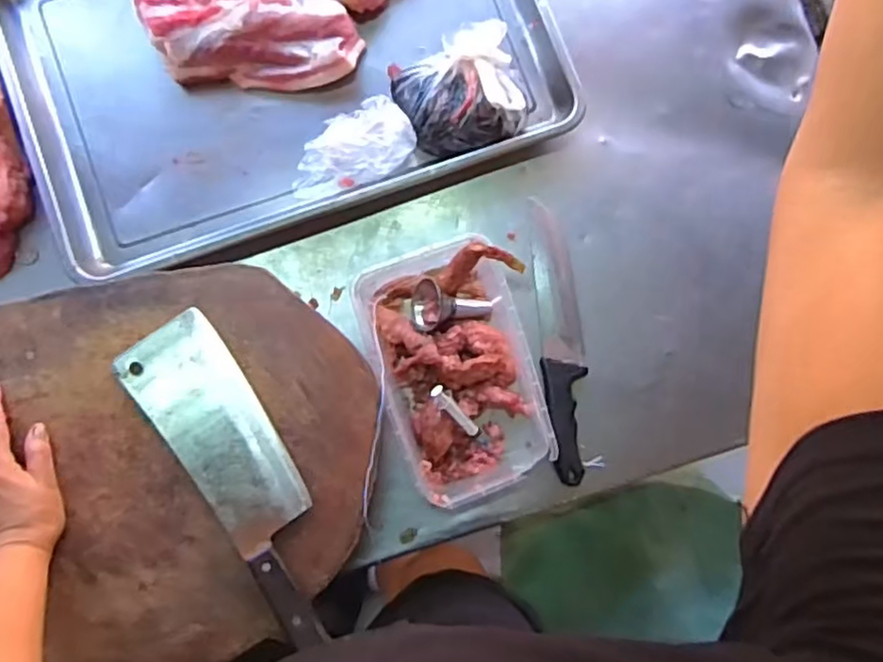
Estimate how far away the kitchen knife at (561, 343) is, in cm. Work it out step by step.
Edge pixels: (543, 204), (578, 486)
Physical span across the line of sight ≈ 32.1 cm
Span in the image = √((578 − 543)² + (486 − 204)²) = 284 px
Focal length ≈ 670 px
Depth = focal length × physical span ÷ span in the image = 670 × 32.1 ÷ 284 = 75.7 cm
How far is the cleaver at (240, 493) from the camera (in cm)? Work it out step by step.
Edge pixels: (134, 345), (328, 639)
Physical span across the line of sight ≈ 32.6 cm
Span in the image = √((328 − 134)² + (639 − 345)²) = 352 px
Depth = focal length × physical span ÷ span in the image = 670 × 32.6 ÷ 352 = 62.1 cm
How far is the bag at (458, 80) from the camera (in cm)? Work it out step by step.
Edge pixels: (390, 96), (511, 60)
Physical span across the line of sight ≈ 14.0 cm
Span in the image = √((511 − 390)² + (96 − 60)²) = 126 px
Depth = focal length × physical span ÷ span in the image = 670 × 14.0 ÷ 126 = 74.4 cm
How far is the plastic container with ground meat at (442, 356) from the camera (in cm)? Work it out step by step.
Edge pixels: (415, 252), (492, 495)
Physical span across the line of sight ≈ 27.2 cm
Span in the image = √((492 − 415)² + (495 − 252)²) = 255 px
Depth = focal length × physical span ÷ span in the image = 670 × 27.2 ÷ 255 = 71.5 cm
